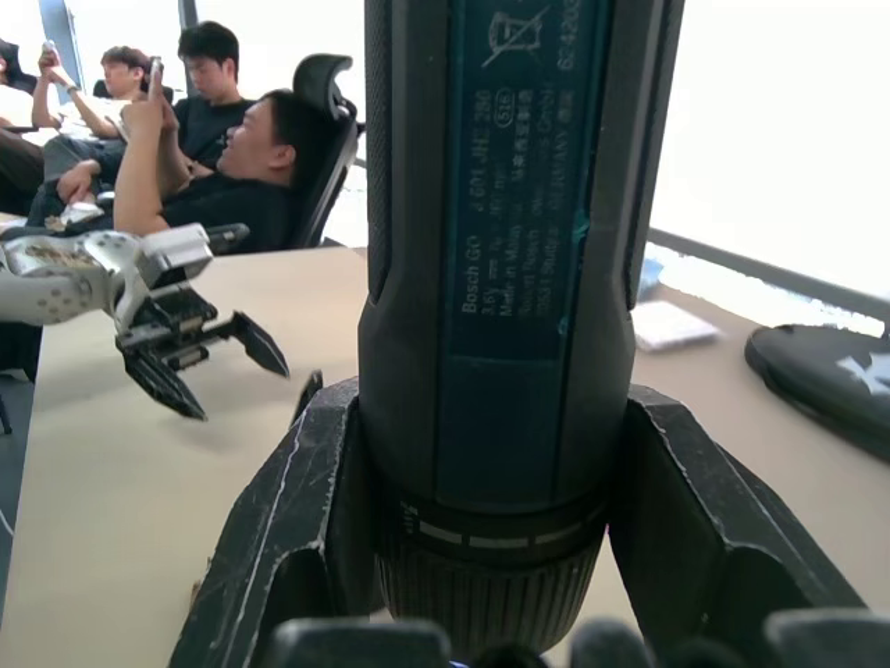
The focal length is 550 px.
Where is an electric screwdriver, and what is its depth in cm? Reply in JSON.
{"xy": [518, 117], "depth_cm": 5.7}
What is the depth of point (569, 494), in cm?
7.2
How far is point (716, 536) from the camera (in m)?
0.057
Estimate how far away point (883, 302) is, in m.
0.773
